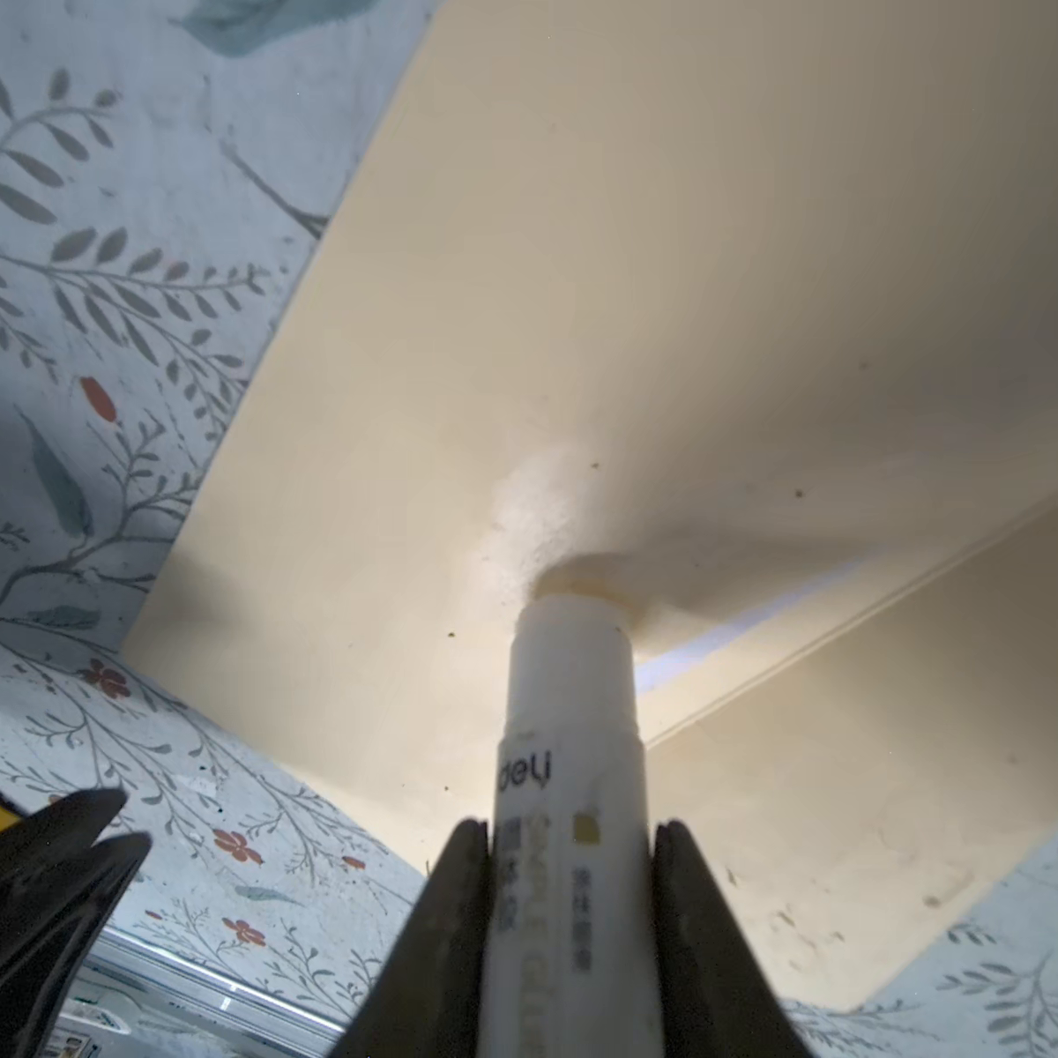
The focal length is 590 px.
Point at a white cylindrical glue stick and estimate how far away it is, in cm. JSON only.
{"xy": [572, 949], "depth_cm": 7.2}
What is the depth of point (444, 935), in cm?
6.8
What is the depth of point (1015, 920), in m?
0.139
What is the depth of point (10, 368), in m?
0.127
